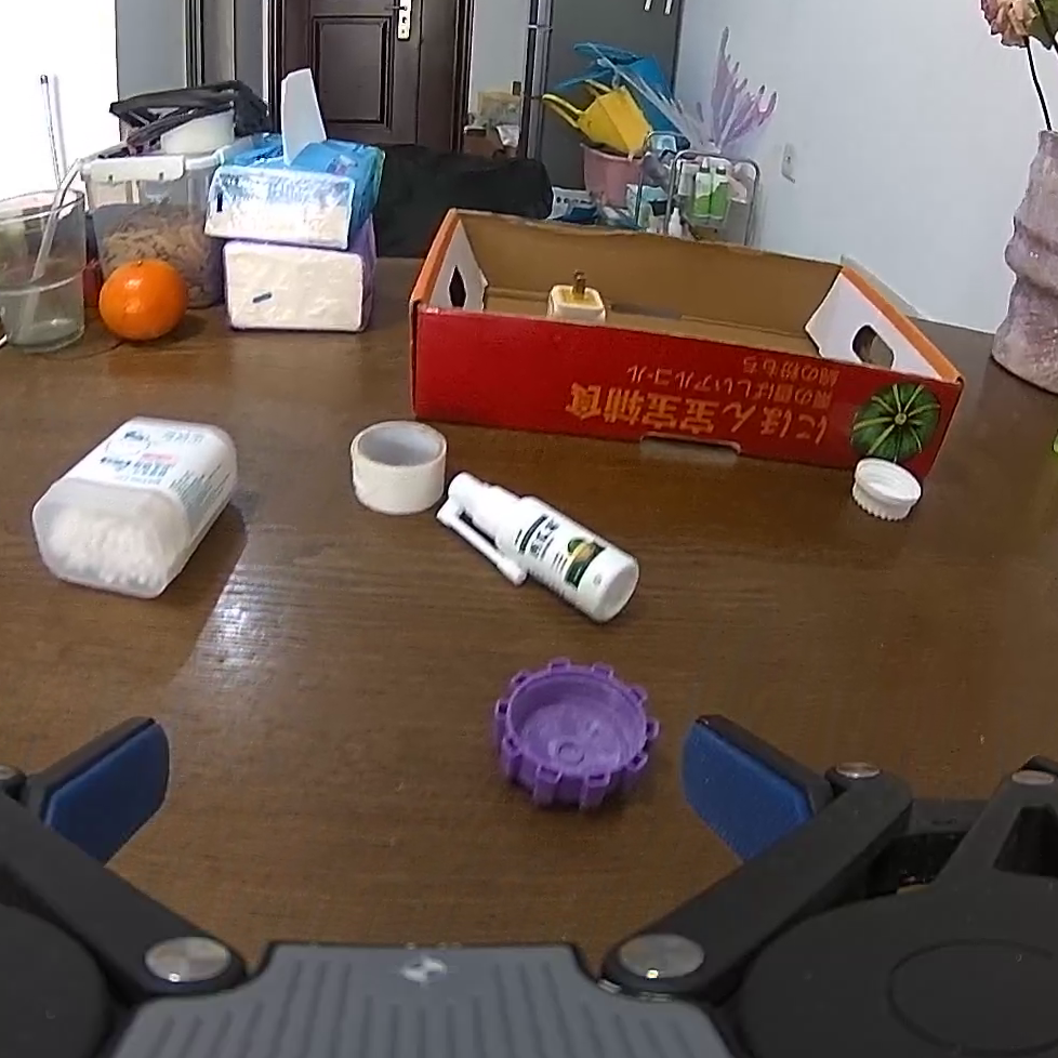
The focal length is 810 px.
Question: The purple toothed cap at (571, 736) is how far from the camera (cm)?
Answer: 26.2 centimeters.

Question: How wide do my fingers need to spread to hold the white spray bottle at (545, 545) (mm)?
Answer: 35 millimeters.

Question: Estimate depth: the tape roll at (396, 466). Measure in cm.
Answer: 36.8 centimeters.

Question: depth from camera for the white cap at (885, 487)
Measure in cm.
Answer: 39.6 centimeters.

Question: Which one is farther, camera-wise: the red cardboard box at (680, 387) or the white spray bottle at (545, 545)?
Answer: The red cardboard box.

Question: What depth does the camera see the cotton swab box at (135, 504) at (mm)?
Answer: 309 millimeters.

